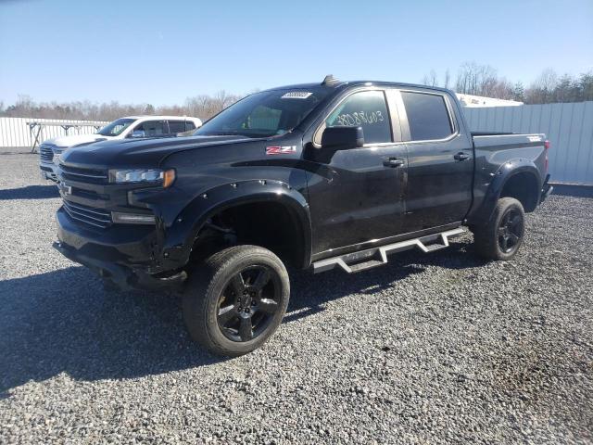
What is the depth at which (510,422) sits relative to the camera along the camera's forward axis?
2.66 meters

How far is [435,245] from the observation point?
16.3 ft

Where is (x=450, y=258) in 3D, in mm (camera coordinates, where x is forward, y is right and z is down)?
(6031, 2044, 473)

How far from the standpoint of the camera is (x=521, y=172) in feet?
19.2

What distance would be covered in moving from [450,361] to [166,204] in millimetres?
2328

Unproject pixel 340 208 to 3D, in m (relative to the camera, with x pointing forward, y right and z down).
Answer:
(3.92, 0.38, -0.12)

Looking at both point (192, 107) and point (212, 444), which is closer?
point (212, 444)

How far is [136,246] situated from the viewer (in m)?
3.04

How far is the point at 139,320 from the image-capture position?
398 cm

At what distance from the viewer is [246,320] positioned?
11.3ft

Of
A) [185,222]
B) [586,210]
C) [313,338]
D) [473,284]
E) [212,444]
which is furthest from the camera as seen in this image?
[586,210]

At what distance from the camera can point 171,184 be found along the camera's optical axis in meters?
3.07

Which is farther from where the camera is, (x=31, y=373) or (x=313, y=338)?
(x=313, y=338)

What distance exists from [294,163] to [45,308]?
2.68 m

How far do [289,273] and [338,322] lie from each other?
4.43ft

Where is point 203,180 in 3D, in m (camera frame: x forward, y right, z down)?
(3.16, -0.65, -0.29)

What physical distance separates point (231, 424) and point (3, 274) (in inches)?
151

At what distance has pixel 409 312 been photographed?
4.22 meters

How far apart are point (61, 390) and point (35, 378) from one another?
0.92 ft

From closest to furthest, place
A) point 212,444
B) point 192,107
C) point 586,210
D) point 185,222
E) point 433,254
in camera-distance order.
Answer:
point 212,444 → point 185,222 → point 433,254 → point 586,210 → point 192,107

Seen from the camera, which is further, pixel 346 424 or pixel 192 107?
pixel 192 107

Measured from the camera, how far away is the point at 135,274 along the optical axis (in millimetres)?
3096

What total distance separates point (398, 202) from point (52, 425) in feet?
10.8
